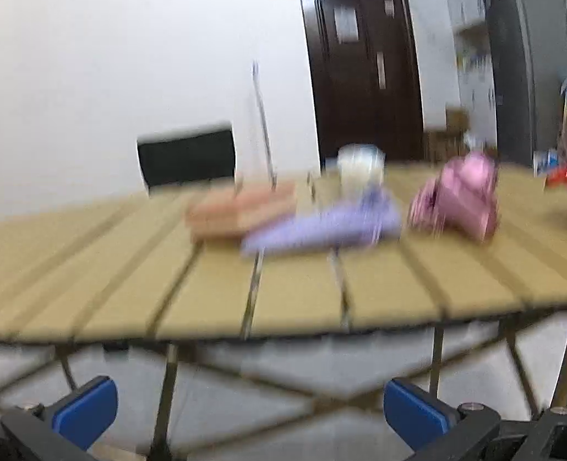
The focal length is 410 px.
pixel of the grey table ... no grey table in this image
the purple wrapper at (323, 223) z-depth ... 34.7 centimetres
dark door position in the image ... (361, 63)
the tan slatted folding table at (31, 272) depth estimate ... 38.0 centimetres
range to the crumpled pink wrapper ... 33.4 centimetres
estimated depth of the spot at pixel (443, 383) ... 85.9 centimetres
Distance (the spot at pixel (12, 351), the spot at pixel (46, 3)) ... 222.4 centimetres
